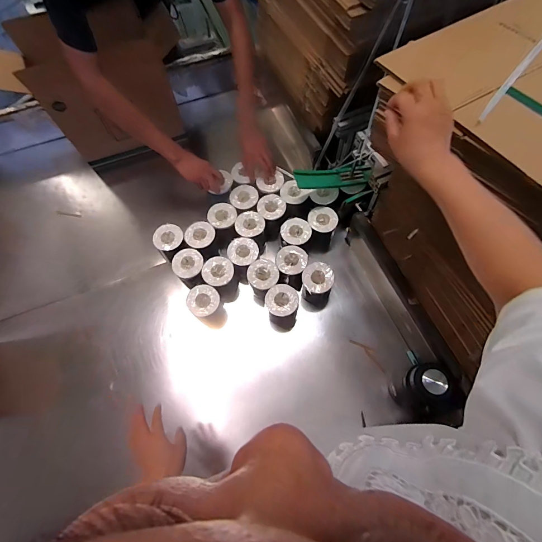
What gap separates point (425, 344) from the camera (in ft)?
2.827

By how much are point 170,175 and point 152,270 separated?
0.409 metres

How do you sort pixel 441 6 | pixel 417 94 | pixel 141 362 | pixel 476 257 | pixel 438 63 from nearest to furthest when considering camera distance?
1. pixel 476 257
2. pixel 417 94
3. pixel 438 63
4. pixel 441 6
5. pixel 141 362

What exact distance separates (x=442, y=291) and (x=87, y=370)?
1.020m

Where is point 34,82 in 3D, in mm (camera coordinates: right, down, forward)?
(-678, -539, 909)

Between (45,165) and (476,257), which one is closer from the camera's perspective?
(476,257)

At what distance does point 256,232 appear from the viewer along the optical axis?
97.1 cm

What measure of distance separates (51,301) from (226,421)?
2.234ft

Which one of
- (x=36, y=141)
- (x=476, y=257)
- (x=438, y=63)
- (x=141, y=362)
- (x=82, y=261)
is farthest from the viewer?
(x=36, y=141)

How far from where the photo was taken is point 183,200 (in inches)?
49.51

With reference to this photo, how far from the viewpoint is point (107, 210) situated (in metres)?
1.153

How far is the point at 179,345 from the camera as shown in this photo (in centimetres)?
98.8

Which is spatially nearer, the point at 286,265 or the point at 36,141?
the point at 286,265

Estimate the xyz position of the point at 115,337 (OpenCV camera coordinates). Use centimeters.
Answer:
(-48.7, 21.0, 99.6)

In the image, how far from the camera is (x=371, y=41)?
0.725m

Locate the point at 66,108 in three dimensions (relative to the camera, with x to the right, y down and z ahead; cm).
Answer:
(-64.7, -51.5, 100.3)

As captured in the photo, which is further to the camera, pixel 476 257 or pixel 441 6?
pixel 441 6

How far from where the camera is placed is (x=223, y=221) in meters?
0.994

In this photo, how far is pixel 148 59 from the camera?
3.178 ft

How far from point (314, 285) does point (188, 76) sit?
993mm

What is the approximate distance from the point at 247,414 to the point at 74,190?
1019 mm

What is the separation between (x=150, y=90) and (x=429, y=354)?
1157mm

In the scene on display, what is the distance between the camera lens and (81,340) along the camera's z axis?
0.996m
